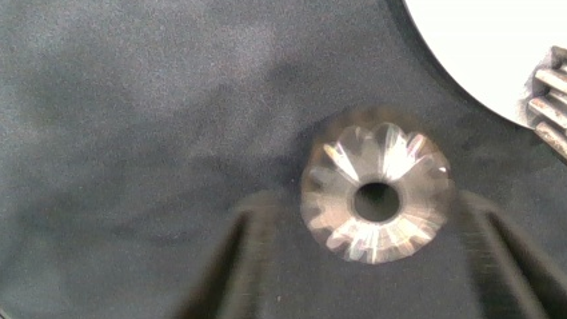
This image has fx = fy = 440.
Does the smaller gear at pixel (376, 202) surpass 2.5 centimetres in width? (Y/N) Y
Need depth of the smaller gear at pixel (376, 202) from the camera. Close to 11.5 centimetres.
